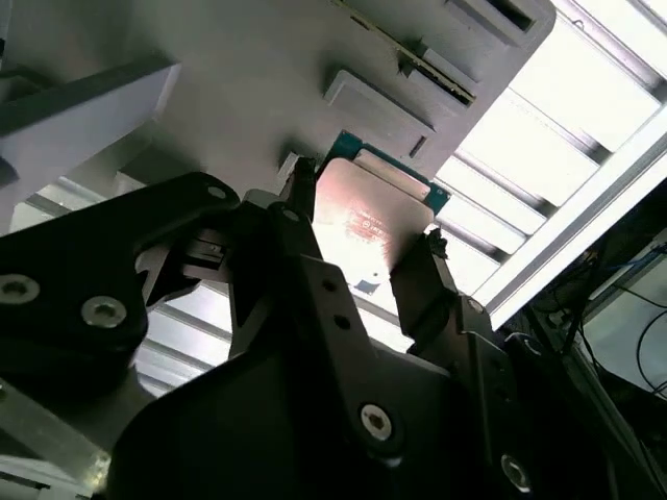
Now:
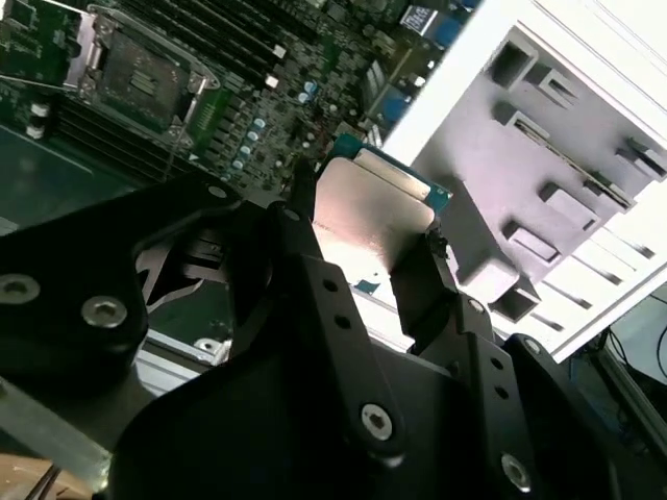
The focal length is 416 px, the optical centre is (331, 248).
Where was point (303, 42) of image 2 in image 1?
out of view
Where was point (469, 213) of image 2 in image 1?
[76, 83]
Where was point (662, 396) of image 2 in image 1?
[646, 404]
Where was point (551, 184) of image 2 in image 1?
[339, 65]
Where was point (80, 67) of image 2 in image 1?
out of view
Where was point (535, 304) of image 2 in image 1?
hidden
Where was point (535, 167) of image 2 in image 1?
[301, 29]
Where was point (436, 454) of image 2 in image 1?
on the gripper
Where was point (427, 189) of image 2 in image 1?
moved
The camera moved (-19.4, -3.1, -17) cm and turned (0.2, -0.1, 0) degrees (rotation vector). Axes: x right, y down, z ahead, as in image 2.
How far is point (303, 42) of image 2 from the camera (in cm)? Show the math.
Same point in image 1: out of view, so can't triangulate
Depth ~ 30.3 cm
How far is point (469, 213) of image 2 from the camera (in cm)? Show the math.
Same point in image 1: (76, 83)
Lens distortion: small
Without the rotation = (76, 83) rotated by (-0.2, 0.1, 0) degrees = (77, 85)
Parallax in x = 77 - 469 = -392 px
Pixels from centre = 77 - 331 = -254 px
Depth = (focal length * move right - pixels from centre * move ahead) / parallax = (416 * (-19.4) - (-254) * (-17)) / (-392) = (-8070.4 - 4318) / (-392) = -12388.4 / (-392) = 31.6 cm
